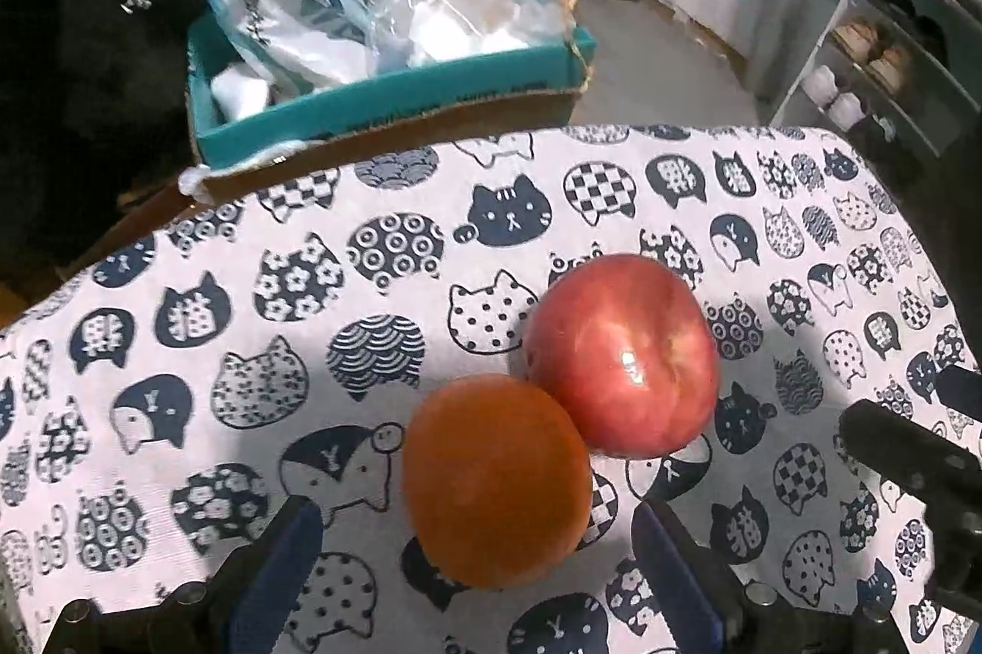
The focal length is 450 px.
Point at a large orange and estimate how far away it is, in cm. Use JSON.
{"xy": [496, 460], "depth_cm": 11.3}
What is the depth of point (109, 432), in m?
0.139
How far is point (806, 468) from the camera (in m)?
0.182
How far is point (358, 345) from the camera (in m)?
0.179
